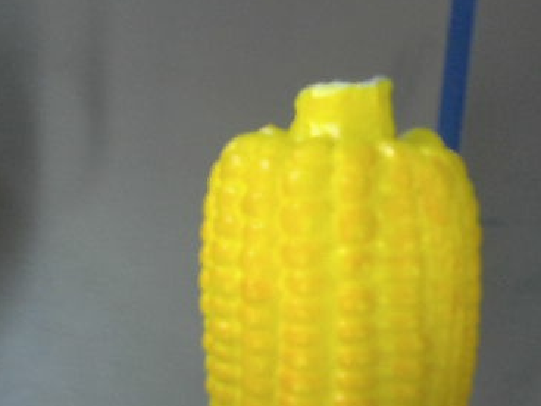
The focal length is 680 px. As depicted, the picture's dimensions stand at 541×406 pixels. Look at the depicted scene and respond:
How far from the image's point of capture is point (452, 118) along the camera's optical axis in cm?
28.9

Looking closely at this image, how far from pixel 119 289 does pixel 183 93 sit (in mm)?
90

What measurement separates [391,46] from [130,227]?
0.136 metres

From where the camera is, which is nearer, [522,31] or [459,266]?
[459,266]

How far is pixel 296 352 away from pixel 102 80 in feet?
0.723

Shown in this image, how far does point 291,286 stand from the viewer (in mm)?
105

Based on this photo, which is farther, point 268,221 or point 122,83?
point 122,83

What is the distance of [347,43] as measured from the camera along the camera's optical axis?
0.951 ft

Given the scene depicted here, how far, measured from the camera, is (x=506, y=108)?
287 millimetres

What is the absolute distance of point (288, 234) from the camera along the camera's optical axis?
106mm

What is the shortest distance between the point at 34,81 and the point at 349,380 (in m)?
0.240

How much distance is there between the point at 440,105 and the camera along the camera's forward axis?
0.947 feet

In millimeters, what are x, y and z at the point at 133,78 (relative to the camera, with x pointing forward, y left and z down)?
(297, 59, -53)

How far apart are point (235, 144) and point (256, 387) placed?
40 millimetres

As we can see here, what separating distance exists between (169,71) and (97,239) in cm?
8.0

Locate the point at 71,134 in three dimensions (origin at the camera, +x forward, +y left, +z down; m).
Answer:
(0.299, 0.087, -0.030)

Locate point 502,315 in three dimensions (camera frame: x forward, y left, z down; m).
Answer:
(0.292, -0.100, 0.049)

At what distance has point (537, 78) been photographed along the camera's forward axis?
11.25 inches

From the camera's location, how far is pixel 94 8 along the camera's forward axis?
0.296 m

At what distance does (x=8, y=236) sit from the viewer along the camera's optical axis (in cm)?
30.3

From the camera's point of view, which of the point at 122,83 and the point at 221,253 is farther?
the point at 122,83
